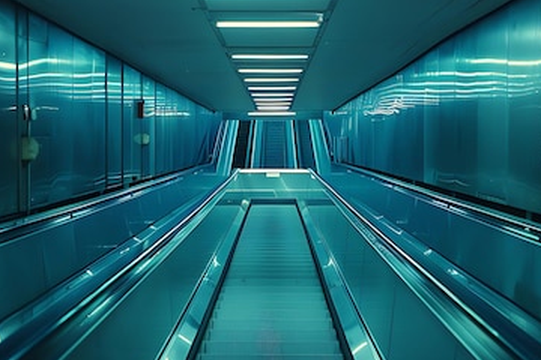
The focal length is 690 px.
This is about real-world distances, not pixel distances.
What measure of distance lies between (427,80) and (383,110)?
4.53m

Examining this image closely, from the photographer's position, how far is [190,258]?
25.4 feet

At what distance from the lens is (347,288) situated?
8028mm

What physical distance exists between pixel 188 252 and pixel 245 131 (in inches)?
1142

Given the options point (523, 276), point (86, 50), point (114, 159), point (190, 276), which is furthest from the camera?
point (114, 159)

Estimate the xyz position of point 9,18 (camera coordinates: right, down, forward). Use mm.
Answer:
(-2540, -1577, 6705)

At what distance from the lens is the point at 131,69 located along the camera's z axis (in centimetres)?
1294

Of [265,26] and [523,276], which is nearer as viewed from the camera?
[523,276]

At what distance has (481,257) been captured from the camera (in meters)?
5.99

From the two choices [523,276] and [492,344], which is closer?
[492,344]

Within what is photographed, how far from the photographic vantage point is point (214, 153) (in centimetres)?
2881

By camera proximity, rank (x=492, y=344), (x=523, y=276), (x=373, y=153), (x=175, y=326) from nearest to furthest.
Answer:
(x=492, y=344) → (x=523, y=276) → (x=175, y=326) → (x=373, y=153)

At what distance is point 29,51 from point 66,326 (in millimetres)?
4703

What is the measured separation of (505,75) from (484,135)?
0.90 metres

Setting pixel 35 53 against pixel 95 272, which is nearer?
pixel 95 272

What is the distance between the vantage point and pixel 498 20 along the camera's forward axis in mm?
7325

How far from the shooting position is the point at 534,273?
472 cm

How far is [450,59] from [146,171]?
7629 mm

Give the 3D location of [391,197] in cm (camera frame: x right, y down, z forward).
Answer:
(183, 26, 1036)

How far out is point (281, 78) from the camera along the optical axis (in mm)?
14138

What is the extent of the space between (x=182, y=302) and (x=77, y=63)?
155 inches

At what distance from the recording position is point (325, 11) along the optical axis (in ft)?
23.2

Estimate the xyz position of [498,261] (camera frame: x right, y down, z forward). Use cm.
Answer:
(185, 66, 555)
